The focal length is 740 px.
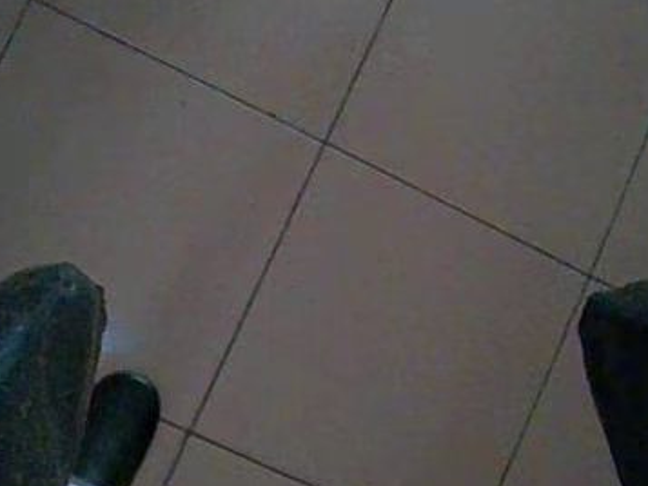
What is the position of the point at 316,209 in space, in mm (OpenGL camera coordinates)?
(-9, 31, -692)

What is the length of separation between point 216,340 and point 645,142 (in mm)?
487

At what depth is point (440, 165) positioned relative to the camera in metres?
0.726

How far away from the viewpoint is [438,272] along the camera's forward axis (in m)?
0.721

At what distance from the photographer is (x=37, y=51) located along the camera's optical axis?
63.2 centimetres

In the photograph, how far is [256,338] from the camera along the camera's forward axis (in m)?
0.671

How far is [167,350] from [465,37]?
0.418m

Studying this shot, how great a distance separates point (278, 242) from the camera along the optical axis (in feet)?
2.232

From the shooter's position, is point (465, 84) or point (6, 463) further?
point (465, 84)

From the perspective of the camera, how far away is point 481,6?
74.2cm

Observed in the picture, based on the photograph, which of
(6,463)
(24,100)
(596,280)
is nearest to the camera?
(6,463)

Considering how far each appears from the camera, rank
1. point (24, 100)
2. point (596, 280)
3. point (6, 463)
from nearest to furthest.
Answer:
point (6, 463) → point (24, 100) → point (596, 280)

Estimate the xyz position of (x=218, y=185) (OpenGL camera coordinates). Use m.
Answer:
(-0.098, 0.052, -0.668)

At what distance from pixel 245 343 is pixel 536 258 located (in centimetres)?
30.5

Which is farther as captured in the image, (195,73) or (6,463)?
(195,73)

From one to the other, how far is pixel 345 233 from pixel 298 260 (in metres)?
0.053

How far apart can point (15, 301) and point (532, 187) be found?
71.9cm

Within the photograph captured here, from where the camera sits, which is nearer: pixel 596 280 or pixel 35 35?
pixel 35 35

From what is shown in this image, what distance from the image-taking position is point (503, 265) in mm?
740

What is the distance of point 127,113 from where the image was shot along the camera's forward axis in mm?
649

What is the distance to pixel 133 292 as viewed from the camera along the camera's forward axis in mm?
643

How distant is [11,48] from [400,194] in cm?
37.9

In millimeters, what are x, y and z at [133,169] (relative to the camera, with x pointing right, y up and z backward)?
(-173, 66, -648)
